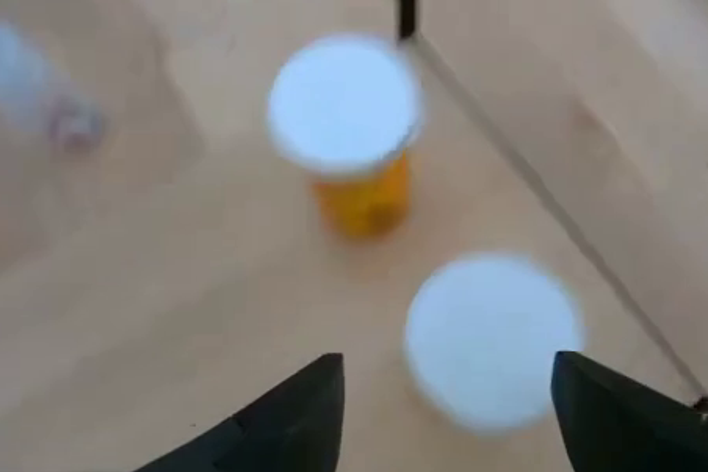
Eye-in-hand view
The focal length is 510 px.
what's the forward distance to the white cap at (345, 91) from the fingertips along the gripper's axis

Approximately 66 millimetres

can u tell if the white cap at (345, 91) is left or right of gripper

Left

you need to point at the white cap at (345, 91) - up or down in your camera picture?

Up

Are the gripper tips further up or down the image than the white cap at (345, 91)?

Down

